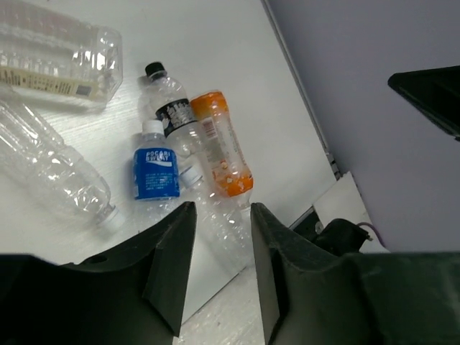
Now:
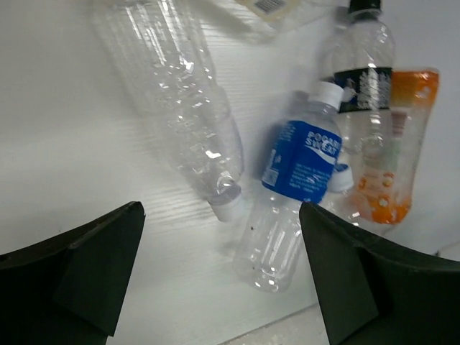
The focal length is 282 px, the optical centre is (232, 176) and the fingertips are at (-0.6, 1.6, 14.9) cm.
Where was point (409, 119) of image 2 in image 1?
[215, 123]
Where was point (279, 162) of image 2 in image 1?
[136, 179]
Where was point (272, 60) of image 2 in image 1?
[112, 121]
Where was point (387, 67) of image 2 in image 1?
[182, 98]
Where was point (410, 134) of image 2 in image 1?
[221, 131]
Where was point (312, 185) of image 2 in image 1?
[161, 184]
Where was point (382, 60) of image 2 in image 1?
[176, 96]
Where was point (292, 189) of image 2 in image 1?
[149, 191]
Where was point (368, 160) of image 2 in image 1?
[208, 158]
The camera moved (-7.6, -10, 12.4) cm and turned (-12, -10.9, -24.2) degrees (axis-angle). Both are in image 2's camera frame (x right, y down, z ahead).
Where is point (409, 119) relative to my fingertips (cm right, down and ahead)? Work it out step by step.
Match in image 1: (215, 123)
Lens distortion: small
Corrected for the turn = (215, 123) rotated by (12, 10.9, 24.2) degrees = (306, 68)
Shift in x = 306 − 409 = -103 px
Pixels from centre = 306 − 232 = 74 px
Depth = (focal length × move right − pixels from centre × move ahead) / shift = (282 × (-7.6) − 74 × 12.4) / (-103) = (-2143.2 − 917.6) / (-103) = -3060.8 / (-103) = 29.7 cm
Right of the camera ≈ 18.9 cm
Down from the camera ≈ -6.1 cm
From the fingertips = (right, down, depth) − fingertips = (18.9, -6.1, 29.7) − (-0.6, 1.6, 14.9) = (19.5, -7.7, 14.8) cm
Would closing now pinch that exact spot? no
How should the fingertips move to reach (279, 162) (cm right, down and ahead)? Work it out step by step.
Match in image 1: (136, 179)
Lens distortion: small
Corrected for the turn = (136, 179) rotated by (12, 10.9, 24.2) degrees = (209, 93)
Shift in x = 209 − 279 = -70 px
Pixels from centre = 209 − 232 = -23 px
Depth = (focal length × move right − pixels from centre × move ahead) / shift = (282 × (-7.6) − (-23) × 12.4) / (-70) = (-2143.2 − (-285.2)) / (-70) = -1858 / (-70) = 26.5 cm
Right of the camera = (x − centre x) × depth / focal length = (279 − 232) × 26.5 / 282 = 4.4 cm
Down from the camera = (y − centre y) × depth / focal length = (162 − 176) × 26.5 / 282 = -1.3 cm
From the fingertips = (right, down, depth) − fingertips = (4.4, -1.3, 26.5) − (-0.6, 1.6, 14.9) = (5.0, -2.9, 11.6) cm
Would closing now pinch that exact spot? no
